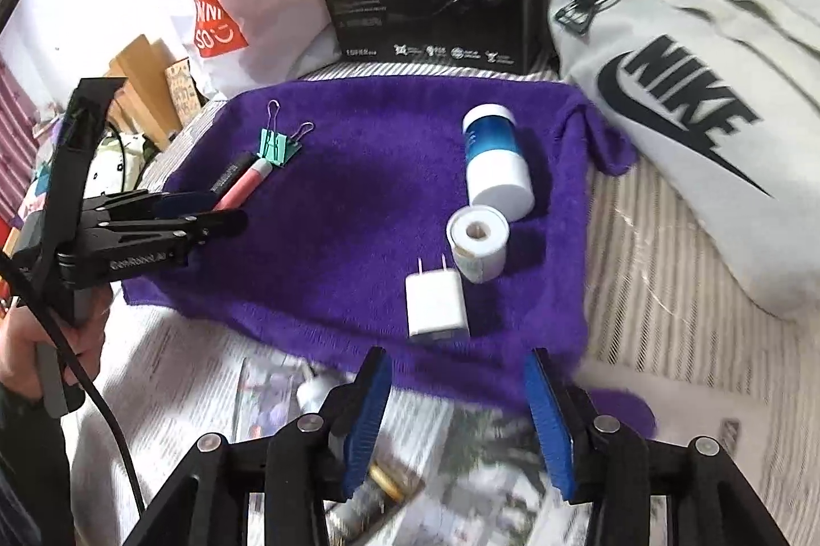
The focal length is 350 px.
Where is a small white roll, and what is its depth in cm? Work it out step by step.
Pixel: (478, 244)
Endpoints: (470, 206), (492, 279)
Apparent size = √((492 - 470)² + (279 - 206)²) = 76 px
Real size ≈ 3.9 cm
Distance from the camera = focal length × real size / apparent size = 350 × 3.9 / 76 = 18.0 cm
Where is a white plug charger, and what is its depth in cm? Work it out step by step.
Pixel: (434, 304)
Endpoints: (432, 270), (439, 340)
Apparent size = √((439 - 432)² + (340 - 270)²) = 70 px
Real size ≈ 3.3 cm
Distance from the camera = focal length × real size / apparent size = 350 × 3.3 / 70 = 16.5 cm
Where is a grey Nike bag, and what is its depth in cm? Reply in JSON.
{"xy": [736, 108], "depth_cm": 12.5}
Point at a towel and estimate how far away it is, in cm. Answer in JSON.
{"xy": [365, 198], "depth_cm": 22.6}
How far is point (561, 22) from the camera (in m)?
0.216
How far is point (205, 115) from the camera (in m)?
0.349
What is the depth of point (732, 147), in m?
0.136
